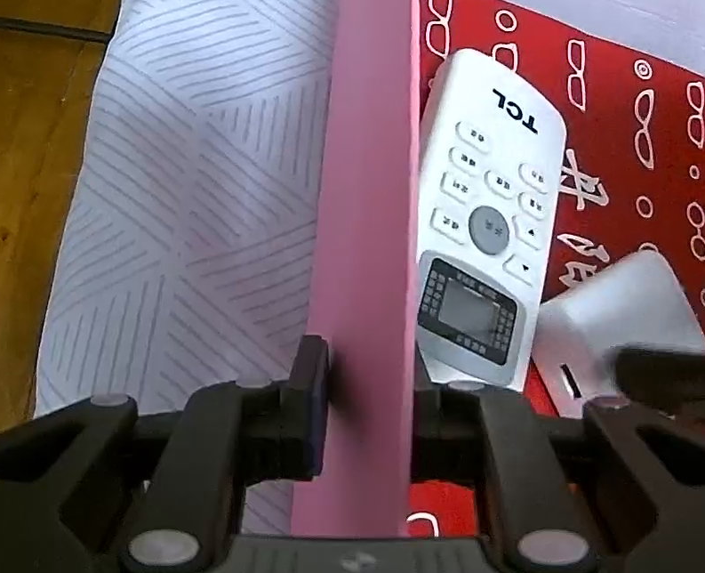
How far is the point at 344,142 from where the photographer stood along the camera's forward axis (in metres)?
0.193

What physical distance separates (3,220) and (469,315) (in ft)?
2.842

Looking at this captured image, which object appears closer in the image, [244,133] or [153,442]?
[153,442]

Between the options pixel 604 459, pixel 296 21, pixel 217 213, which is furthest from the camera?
pixel 296 21

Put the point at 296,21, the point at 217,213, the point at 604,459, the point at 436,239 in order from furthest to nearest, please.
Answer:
the point at 296,21 → the point at 217,213 → the point at 436,239 → the point at 604,459

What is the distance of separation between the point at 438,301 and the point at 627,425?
0.105 metres

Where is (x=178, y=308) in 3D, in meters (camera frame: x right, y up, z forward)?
(-0.057, -0.008, 0.214)

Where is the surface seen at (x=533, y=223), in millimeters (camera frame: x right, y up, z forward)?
(60, 20, 214)

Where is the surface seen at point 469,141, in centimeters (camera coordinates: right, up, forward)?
(3.8, 4.6, 20.8)

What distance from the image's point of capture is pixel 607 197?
0.831 feet

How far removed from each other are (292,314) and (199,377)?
0.038 metres

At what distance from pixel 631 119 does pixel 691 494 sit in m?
0.236

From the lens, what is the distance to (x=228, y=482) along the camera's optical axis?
75 mm

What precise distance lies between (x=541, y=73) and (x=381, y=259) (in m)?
0.163

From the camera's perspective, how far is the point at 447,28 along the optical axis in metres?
0.241

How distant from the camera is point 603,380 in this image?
19.6 cm

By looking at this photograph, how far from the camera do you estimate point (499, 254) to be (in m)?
0.203

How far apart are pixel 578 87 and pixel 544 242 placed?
89 millimetres

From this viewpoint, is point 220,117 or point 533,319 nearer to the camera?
point 533,319

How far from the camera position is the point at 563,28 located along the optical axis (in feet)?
0.863

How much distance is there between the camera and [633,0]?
0.843 feet

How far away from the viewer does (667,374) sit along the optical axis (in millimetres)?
150
